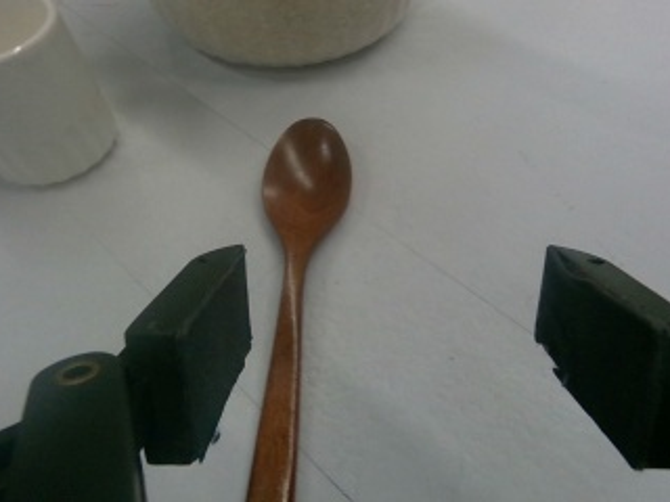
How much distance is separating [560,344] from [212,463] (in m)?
0.13

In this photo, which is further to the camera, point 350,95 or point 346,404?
point 350,95

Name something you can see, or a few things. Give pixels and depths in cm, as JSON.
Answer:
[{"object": "spoon", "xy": [296, 260], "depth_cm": 19.6}]

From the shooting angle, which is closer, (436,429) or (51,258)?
(436,429)

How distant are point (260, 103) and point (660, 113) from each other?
22.7cm

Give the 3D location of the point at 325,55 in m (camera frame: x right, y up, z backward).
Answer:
(-0.005, 0.110, -0.256)

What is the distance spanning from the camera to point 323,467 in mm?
160

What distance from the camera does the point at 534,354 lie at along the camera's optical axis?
0.583 feet

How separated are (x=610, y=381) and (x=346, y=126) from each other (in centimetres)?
19.9

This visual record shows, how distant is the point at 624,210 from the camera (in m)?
0.21

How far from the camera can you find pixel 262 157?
0.781 feet

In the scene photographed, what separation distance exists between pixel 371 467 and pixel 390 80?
0.21 metres

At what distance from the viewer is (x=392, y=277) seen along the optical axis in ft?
0.65

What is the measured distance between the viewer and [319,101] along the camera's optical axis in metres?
0.26

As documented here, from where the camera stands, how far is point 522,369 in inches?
6.87

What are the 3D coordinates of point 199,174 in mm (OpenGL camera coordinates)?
(-68, 39, -233)

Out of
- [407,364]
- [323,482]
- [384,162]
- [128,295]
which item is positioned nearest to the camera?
[323,482]

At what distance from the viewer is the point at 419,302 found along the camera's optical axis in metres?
0.19
